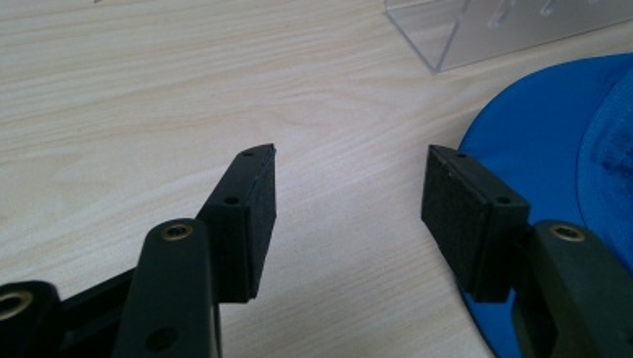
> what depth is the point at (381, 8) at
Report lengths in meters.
0.238 meters
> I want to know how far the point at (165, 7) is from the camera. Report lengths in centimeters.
22.4 centimeters
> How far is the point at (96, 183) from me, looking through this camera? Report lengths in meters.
0.159 meters
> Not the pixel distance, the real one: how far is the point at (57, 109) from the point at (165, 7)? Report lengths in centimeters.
9.3 centimeters
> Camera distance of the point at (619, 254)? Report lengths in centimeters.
14.2 centimeters
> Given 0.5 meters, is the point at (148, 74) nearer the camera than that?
yes
